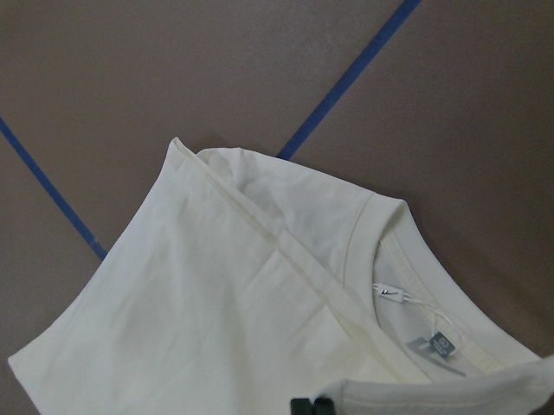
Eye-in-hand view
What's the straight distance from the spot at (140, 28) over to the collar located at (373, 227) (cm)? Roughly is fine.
28
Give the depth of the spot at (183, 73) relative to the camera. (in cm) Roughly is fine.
35
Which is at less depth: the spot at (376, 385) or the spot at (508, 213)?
spot at (376, 385)
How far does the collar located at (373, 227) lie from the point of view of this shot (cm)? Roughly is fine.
28
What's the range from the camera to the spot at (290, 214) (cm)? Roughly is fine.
30
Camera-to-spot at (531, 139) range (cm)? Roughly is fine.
25
